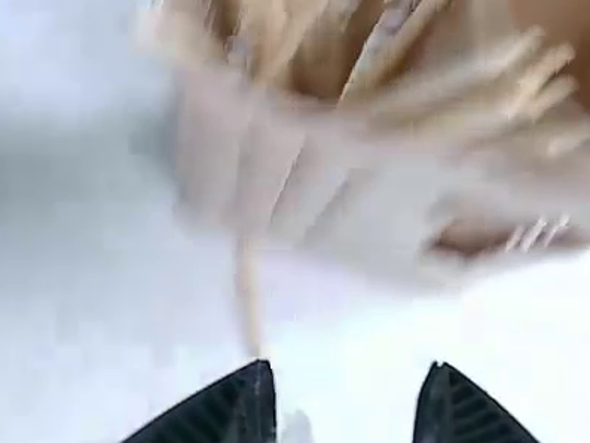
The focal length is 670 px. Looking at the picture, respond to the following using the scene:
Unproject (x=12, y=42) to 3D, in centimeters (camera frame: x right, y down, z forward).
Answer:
(-13.5, -8.5, 33.4)

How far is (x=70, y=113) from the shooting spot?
32.5 cm

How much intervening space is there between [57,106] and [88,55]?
0.03 meters

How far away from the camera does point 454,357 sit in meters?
0.31

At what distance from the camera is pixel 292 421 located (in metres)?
0.29

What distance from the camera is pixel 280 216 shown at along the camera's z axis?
26.3 cm

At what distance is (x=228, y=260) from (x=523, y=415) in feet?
0.51

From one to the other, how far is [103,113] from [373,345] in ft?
0.56

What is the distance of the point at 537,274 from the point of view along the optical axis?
1.070 ft

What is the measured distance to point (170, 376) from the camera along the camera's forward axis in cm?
29.3

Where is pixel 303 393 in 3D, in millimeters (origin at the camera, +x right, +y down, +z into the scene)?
(4, 78, 297)

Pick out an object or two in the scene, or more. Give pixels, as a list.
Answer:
- basket (308, 193)

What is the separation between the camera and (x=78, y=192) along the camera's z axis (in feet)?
1.03

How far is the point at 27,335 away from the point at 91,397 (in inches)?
1.53

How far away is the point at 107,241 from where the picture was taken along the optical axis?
0.31 metres
